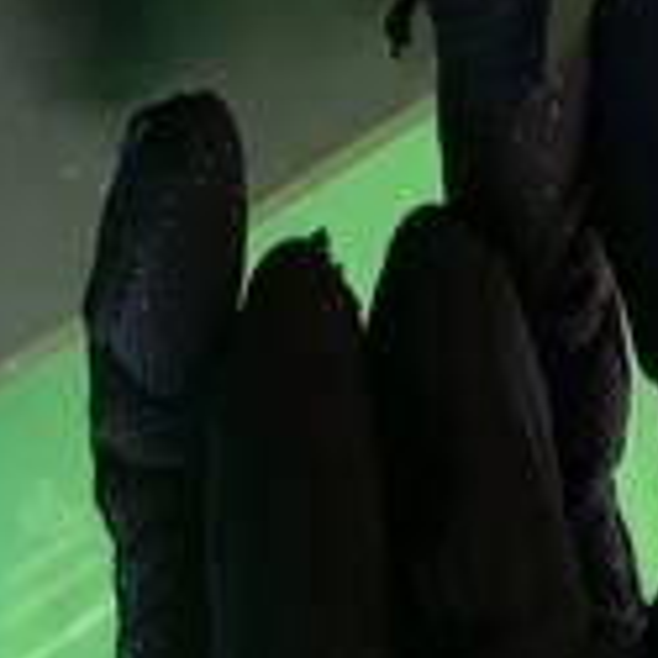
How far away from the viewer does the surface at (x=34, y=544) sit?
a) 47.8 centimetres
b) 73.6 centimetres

a)

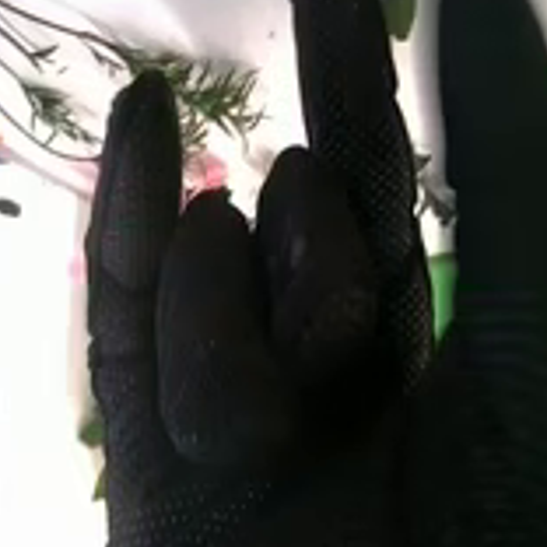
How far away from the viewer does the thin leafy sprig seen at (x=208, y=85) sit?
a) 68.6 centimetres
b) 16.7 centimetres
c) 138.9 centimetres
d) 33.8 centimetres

b)

